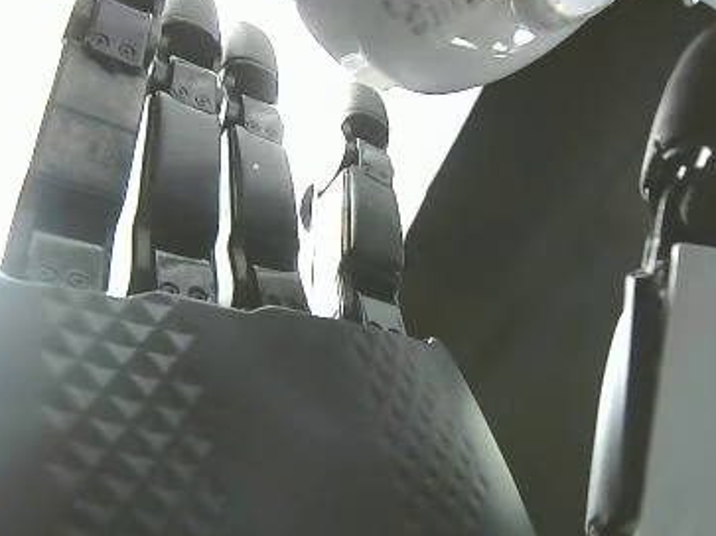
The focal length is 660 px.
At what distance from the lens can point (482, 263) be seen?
1109mm

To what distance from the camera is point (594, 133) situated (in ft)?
3.349

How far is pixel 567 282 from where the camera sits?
43.09 inches

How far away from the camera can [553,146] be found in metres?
1.034

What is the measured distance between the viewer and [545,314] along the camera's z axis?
111.7cm

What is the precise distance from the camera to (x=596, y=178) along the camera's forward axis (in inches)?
40.94

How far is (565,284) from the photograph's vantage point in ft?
3.596

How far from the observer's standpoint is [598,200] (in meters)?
1.049
